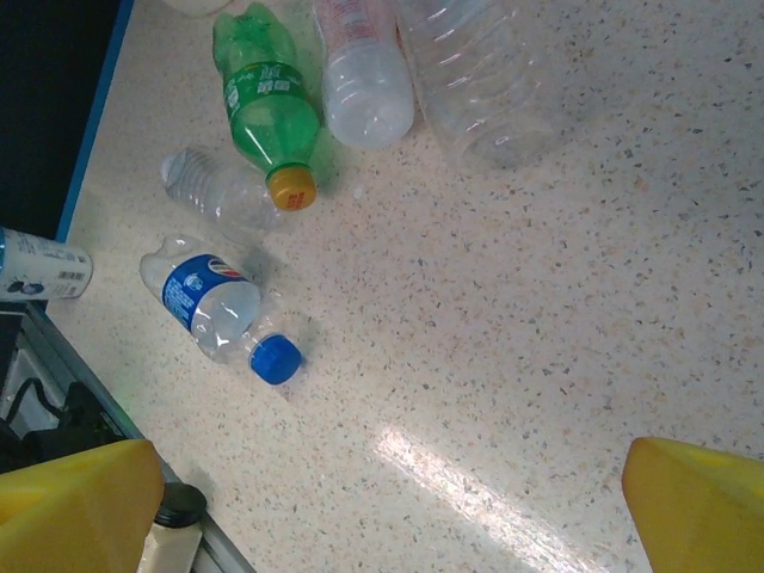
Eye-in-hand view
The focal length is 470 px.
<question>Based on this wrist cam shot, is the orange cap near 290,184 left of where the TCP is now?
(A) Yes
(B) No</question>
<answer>(A) Yes</answer>
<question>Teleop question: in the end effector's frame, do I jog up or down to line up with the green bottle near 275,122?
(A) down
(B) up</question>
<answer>(B) up</answer>
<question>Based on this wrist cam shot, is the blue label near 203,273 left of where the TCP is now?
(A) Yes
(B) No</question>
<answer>(A) Yes</answer>
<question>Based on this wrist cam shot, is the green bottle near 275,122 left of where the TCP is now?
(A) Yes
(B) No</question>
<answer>(A) Yes</answer>
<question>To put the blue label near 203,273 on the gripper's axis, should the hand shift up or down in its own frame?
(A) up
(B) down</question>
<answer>(B) down</answer>
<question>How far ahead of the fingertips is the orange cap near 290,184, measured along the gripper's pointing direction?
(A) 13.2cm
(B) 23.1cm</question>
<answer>(B) 23.1cm</answer>
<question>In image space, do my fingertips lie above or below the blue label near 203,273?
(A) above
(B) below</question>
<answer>(B) below</answer>
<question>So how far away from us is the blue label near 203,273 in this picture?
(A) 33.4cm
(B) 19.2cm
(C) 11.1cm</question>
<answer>(A) 33.4cm</answer>
